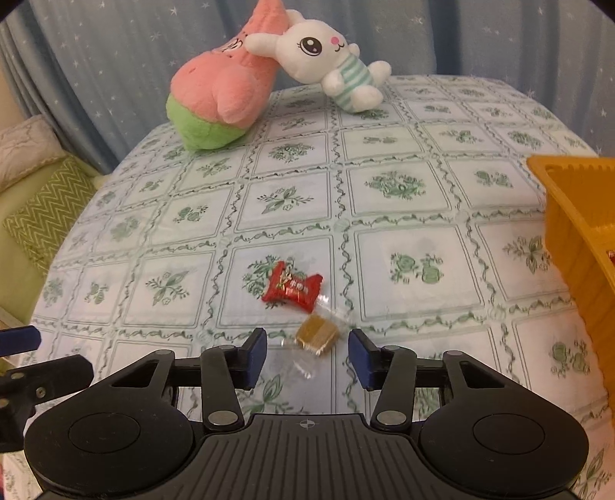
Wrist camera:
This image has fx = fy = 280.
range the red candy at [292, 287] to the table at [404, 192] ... 13 cm
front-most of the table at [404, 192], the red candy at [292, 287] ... The red candy
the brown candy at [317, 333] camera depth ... 17 cm
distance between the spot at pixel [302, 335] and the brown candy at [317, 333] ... 1 cm
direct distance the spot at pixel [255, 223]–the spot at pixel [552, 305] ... 25 cm
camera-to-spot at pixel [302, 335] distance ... 17 cm
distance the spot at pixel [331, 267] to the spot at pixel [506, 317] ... 13 cm
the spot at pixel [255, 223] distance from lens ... 25 cm
